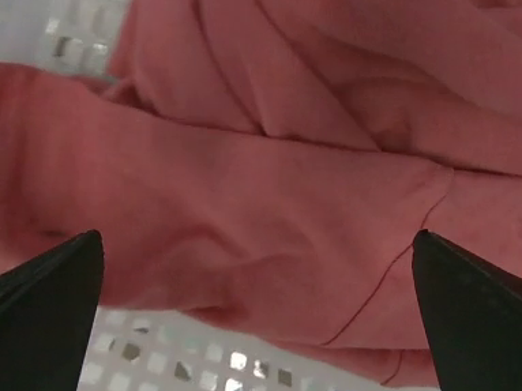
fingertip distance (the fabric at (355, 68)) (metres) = 0.08
